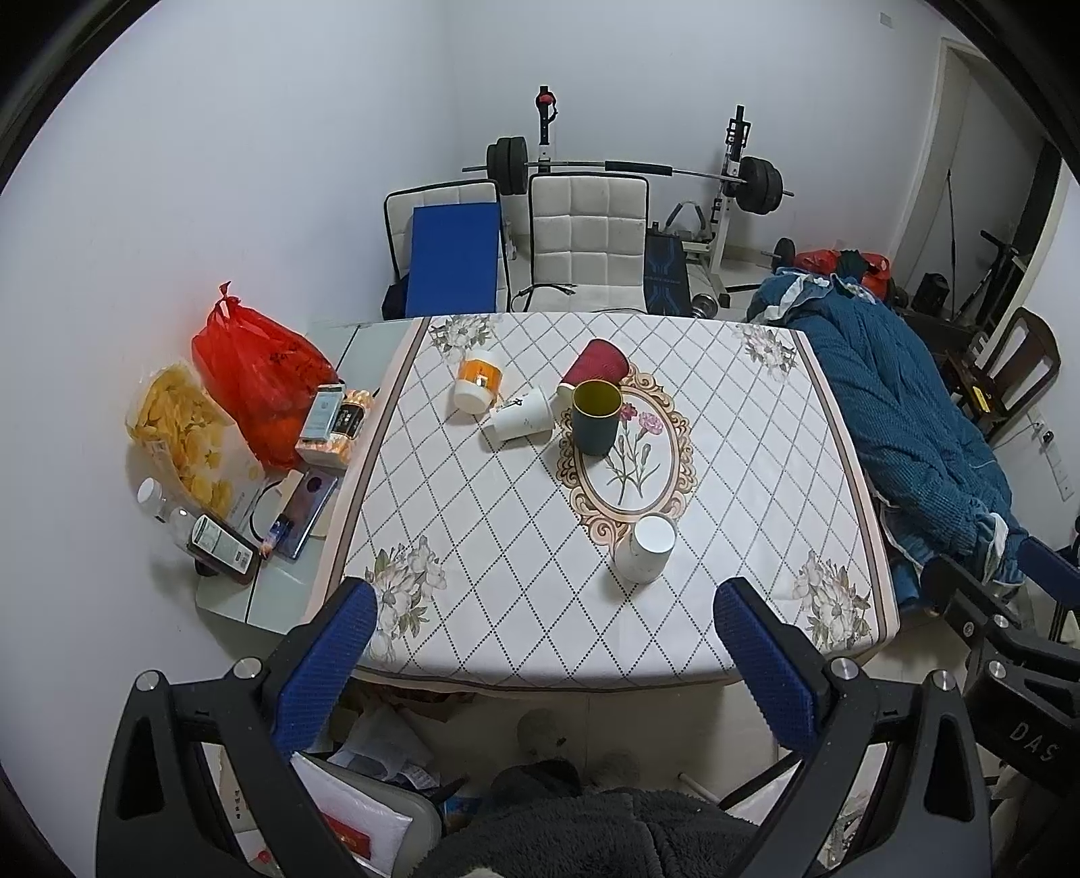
1. If pixel rows were numbered from the bottom of the photo upward, which of the white paper cup at (642, 553) or the orange-and-white cup at (478, 382) would sit on a higher-numbered row?
The orange-and-white cup.
2. If a vertical line swept across the image from right to left, which would it hit last: the white paper cup at (642, 553) or the orange-and-white cup at (478, 382)?
The orange-and-white cup.
3. A curtain drawn sideways across the camera's view hides the white paper cup at (642, 553) sooner than the orange-and-white cup at (478, 382). Was it drawn from the left or right?
Right.
